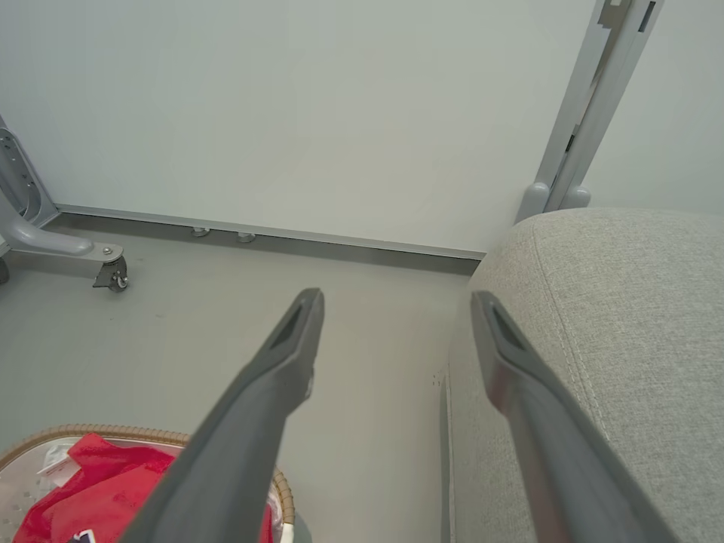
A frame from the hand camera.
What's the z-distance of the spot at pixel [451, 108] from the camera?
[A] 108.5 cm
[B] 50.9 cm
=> [B]
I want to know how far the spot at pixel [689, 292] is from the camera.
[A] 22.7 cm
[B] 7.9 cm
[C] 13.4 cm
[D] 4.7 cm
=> [A]
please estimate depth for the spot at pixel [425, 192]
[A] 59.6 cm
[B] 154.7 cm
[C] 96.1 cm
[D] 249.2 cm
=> [A]
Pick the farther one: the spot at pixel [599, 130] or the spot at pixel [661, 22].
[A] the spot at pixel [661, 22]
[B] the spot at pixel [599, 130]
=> [B]
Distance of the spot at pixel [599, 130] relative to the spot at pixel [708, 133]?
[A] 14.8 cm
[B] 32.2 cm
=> [A]
